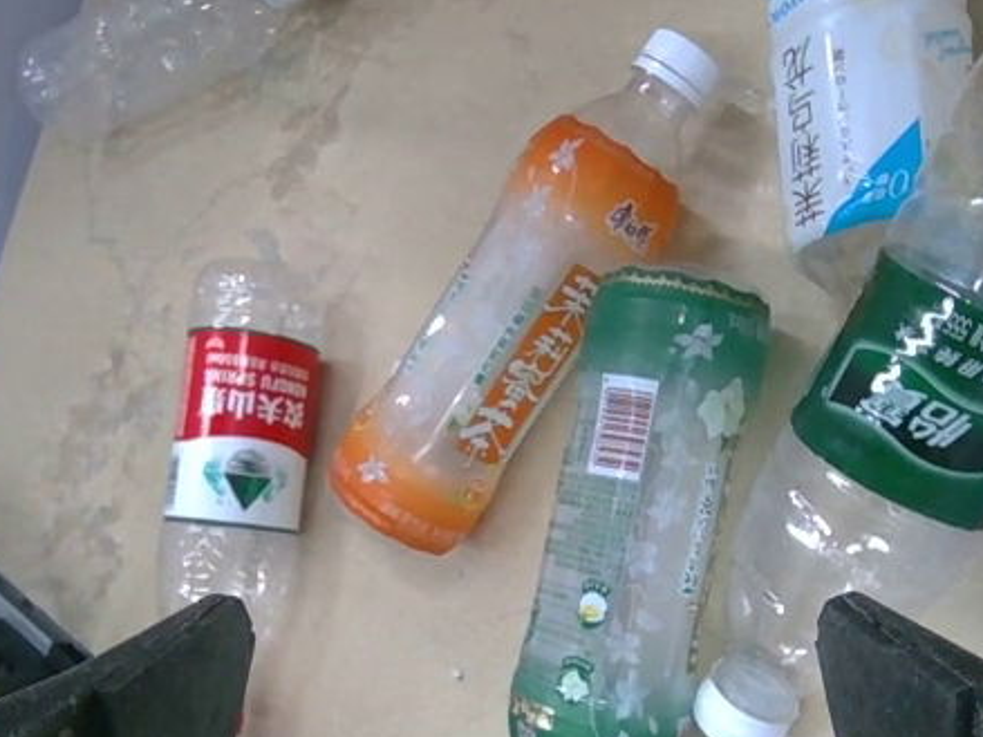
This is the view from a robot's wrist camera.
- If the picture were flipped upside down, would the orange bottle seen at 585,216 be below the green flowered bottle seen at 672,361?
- Yes
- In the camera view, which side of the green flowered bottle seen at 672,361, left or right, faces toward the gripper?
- Left
